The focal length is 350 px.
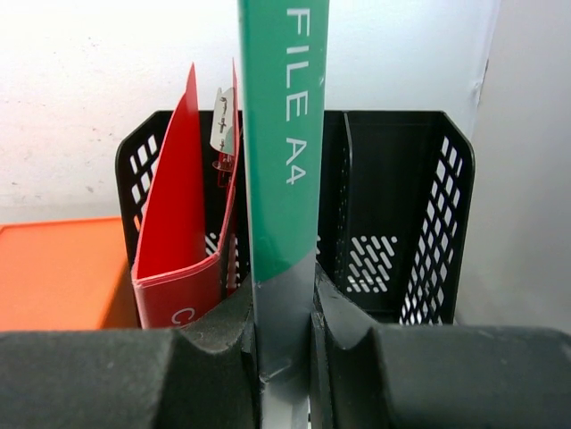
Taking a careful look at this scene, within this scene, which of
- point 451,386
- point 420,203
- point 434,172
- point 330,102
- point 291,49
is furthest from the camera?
point 330,102

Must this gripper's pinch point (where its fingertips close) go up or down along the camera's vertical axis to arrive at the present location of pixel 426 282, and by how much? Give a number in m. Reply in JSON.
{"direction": "down", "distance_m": 0.038}

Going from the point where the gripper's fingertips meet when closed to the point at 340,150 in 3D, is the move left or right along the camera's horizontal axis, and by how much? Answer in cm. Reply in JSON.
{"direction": "right", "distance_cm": 4.4}

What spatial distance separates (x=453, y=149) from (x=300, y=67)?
25.6cm

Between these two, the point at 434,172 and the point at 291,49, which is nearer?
the point at 291,49

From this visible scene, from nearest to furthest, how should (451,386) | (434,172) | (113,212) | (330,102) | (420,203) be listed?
1. (451,386)
2. (434,172)
3. (420,203)
4. (330,102)
5. (113,212)

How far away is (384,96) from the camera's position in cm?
40.4

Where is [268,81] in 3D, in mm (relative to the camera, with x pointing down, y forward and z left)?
(-24, 64, 4)

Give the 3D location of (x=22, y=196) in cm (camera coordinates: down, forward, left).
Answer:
(-2.8, 47.3, 36.4)

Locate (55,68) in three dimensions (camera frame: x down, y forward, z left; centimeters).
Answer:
(-16.4, 38.3, 25.8)

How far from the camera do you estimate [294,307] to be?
0.090 metres

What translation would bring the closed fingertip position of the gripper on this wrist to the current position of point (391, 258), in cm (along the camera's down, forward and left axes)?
(2.0, 21.7, -10.8)

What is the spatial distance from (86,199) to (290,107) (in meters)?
0.495

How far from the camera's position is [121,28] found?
362 mm

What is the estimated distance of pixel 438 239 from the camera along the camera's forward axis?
294 millimetres

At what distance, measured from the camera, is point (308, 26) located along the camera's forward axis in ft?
0.208

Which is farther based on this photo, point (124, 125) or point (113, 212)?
point (113, 212)

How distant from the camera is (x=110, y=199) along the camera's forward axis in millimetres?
477

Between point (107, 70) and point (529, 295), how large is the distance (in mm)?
504

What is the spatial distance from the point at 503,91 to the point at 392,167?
16.7 centimetres

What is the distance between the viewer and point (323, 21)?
0.065 metres

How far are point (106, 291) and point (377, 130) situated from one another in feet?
0.869

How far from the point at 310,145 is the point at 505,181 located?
374 mm

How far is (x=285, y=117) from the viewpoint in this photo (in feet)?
0.224

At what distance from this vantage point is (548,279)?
0.318 m

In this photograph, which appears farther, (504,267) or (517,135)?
(504,267)

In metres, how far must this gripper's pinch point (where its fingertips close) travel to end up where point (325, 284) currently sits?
0.036
